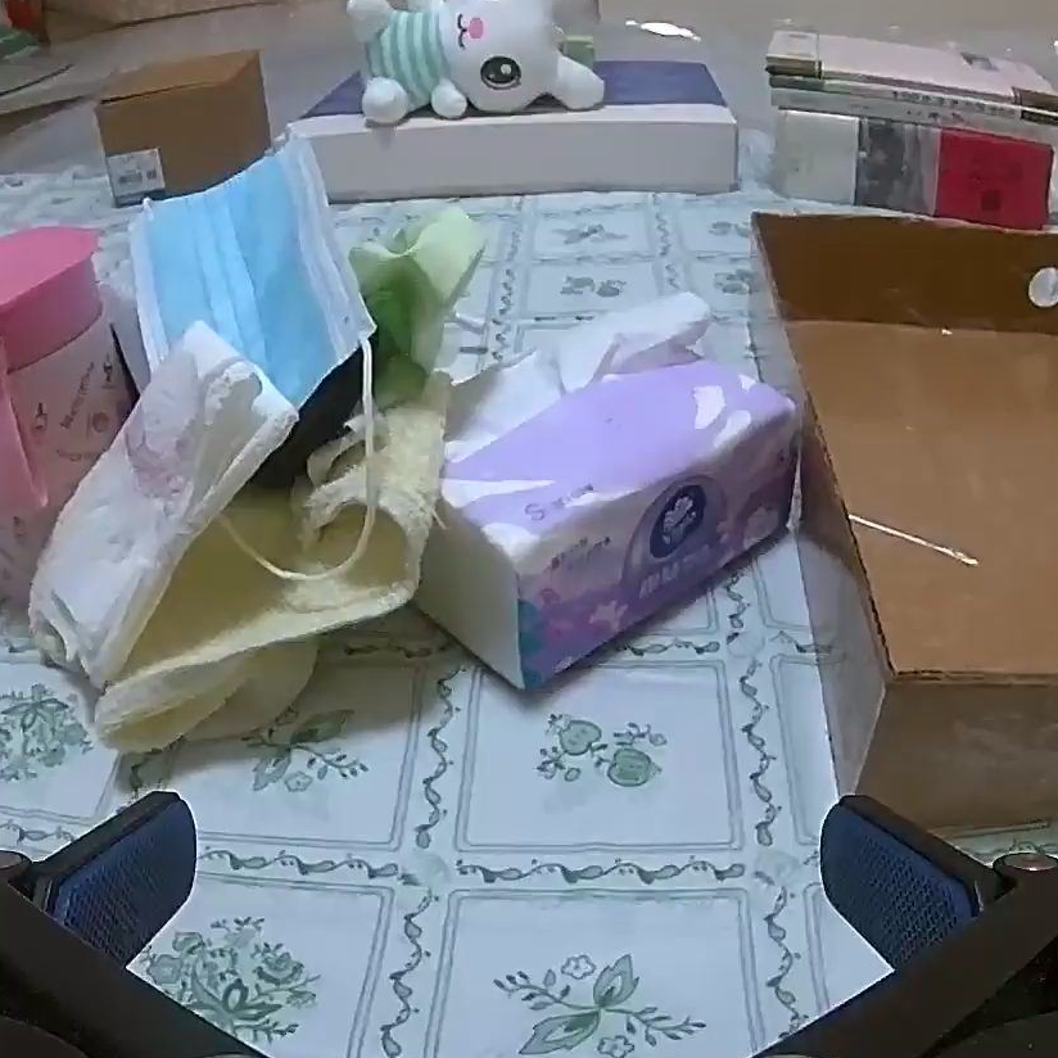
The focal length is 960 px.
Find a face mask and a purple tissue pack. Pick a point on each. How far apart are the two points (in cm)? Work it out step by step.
Face mask: pixel (243, 254), depth ≈ 36.6 cm
Purple tissue pack: pixel (636, 487), depth ≈ 29.5 cm
Offset in the image plane ≈ 18.0 cm
Depth offset = 36.6 - 29.5 = 7.1 cm
Straight-line distance = sqrt(offset in the image plane^2 + depth offset^2) = sqrt(18.0^2 + 7.1^2) = 19.3 cm
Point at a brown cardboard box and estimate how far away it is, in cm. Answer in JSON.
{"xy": [179, 127], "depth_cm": 72.4}
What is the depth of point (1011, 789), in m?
0.246
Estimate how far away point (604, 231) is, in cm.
62.2
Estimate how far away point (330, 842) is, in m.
0.276
